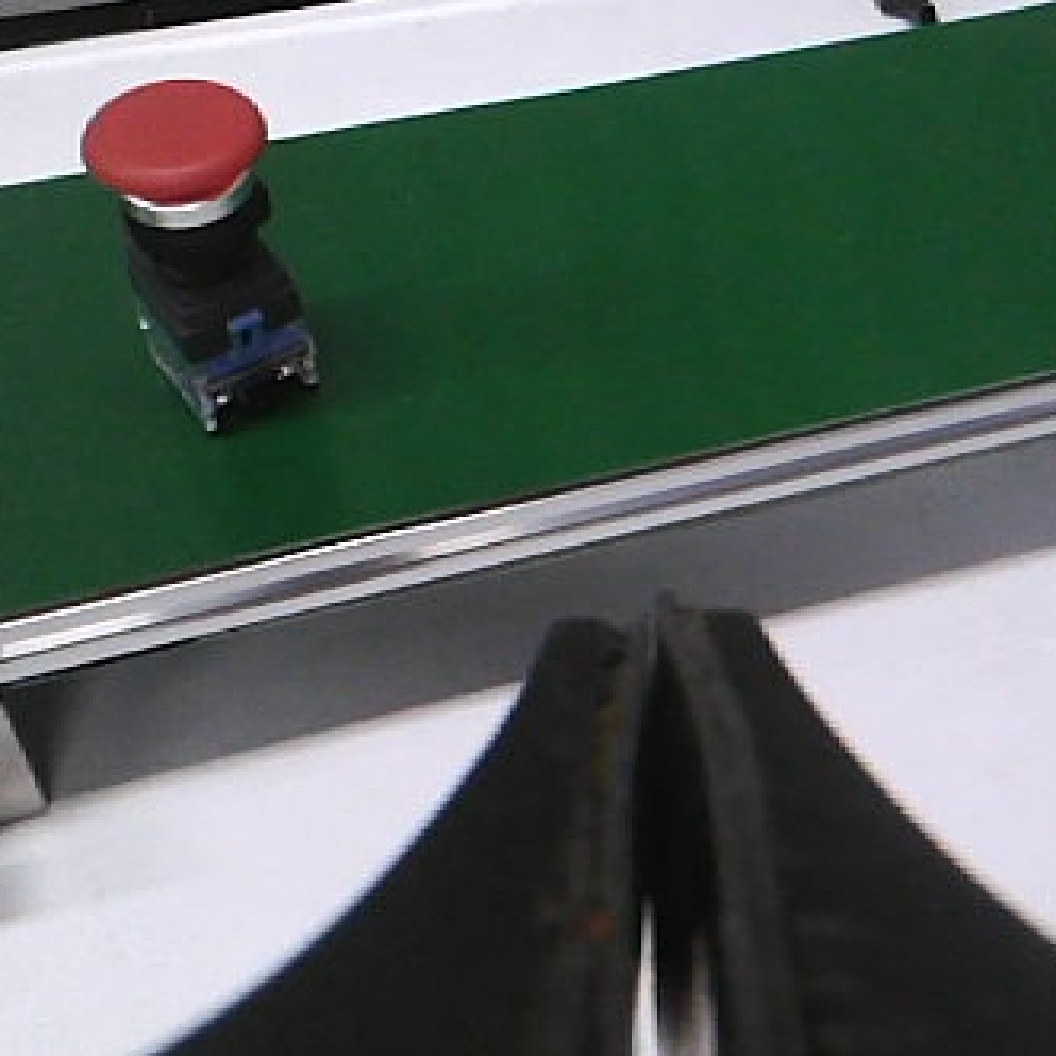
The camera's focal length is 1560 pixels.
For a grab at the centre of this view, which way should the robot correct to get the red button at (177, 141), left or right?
left

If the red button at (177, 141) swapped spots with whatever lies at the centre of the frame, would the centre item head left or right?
left

